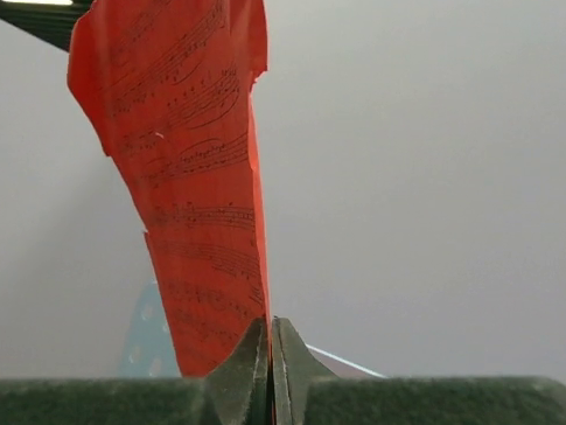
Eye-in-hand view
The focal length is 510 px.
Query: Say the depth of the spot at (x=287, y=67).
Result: 80.0 centimeters
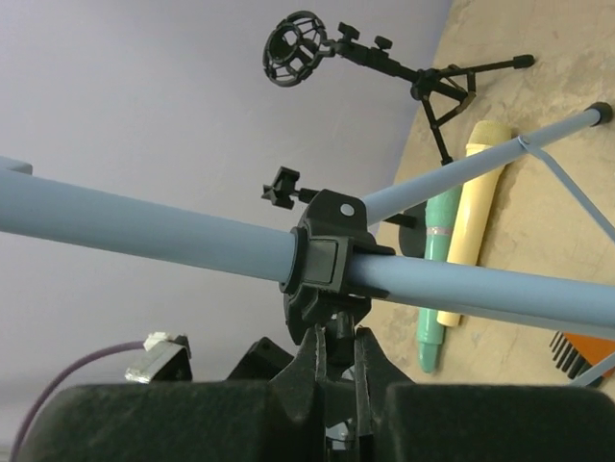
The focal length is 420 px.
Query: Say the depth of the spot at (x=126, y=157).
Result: 67.5 centimeters
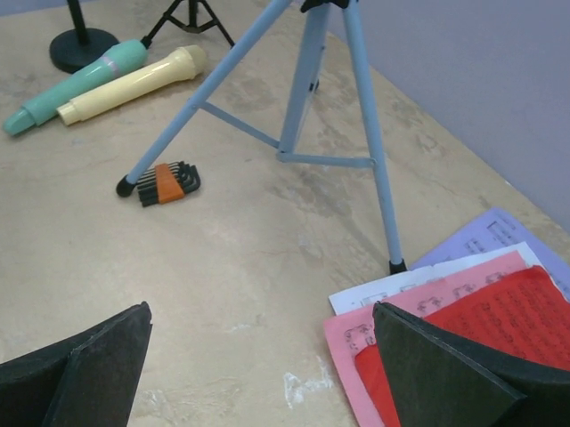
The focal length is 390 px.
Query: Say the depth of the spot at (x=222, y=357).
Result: 38.2 centimeters
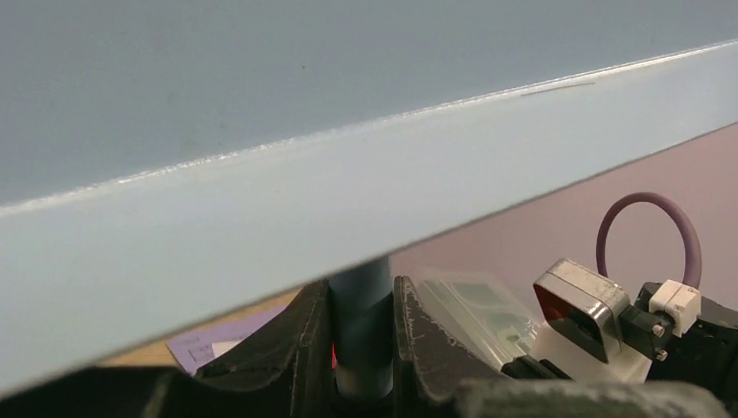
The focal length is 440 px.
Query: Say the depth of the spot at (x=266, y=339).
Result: 8.6 centimeters
